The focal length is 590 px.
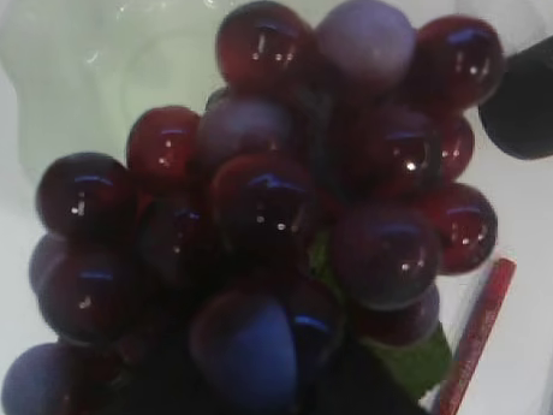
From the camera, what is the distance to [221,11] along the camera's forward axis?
0.369m

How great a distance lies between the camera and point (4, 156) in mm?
324

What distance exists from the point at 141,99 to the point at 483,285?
0.873 ft

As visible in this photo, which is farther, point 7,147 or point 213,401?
point 7,147

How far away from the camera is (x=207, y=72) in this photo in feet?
1.209

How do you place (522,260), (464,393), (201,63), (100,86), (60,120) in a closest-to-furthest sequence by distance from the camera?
(60,120) → (100,86) → (201,63) → (464,393) → (522,260)

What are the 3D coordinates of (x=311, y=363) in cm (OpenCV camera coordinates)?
(0.5, 2.2, 8.6)

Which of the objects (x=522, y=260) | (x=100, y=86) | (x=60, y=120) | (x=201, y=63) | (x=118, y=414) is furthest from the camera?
(x=522, y=260)

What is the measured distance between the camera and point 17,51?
0.287 m

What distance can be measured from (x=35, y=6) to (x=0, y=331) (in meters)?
0.171

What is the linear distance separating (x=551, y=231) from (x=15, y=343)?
372 millimetres

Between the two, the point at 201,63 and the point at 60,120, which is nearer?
the point at 60,120

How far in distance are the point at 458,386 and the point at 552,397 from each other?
8.6 centimetres

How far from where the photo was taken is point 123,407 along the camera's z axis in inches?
3.01

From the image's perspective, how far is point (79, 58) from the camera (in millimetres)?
327

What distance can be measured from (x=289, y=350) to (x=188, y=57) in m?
0.312

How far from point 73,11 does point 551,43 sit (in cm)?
30.0

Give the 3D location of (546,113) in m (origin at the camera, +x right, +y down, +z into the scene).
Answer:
(0.175, -0.061, 0.392)

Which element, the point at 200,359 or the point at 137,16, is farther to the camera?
the point at 137,16

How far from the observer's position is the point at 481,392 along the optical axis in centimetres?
41.5

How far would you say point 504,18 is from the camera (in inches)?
18.17

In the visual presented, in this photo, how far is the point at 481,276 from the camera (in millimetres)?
427

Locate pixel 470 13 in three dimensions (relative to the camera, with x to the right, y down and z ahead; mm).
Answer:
(147, -147, 451)
